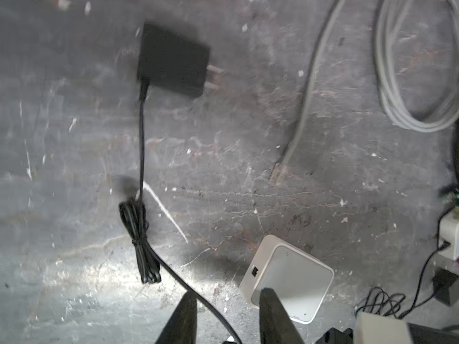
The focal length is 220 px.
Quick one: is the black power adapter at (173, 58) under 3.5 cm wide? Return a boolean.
False
